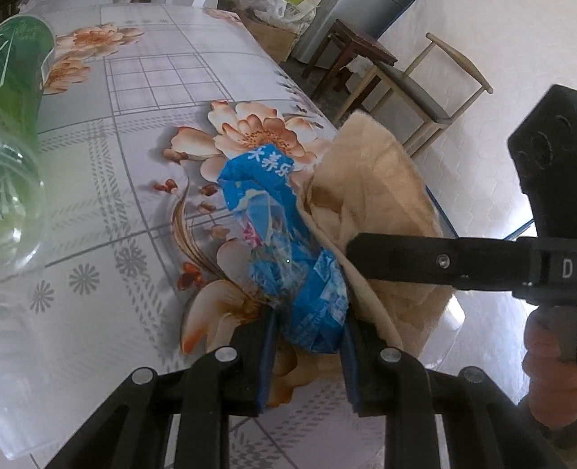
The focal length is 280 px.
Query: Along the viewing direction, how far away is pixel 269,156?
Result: Approximately 120 millimeters.
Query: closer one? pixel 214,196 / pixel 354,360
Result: Pixel 354,360.
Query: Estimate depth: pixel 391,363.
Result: Approximately 70 millimeters.
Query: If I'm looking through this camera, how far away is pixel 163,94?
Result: Approximately 177 millimeters.
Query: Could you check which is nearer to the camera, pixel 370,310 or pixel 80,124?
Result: Pixel 370,310.
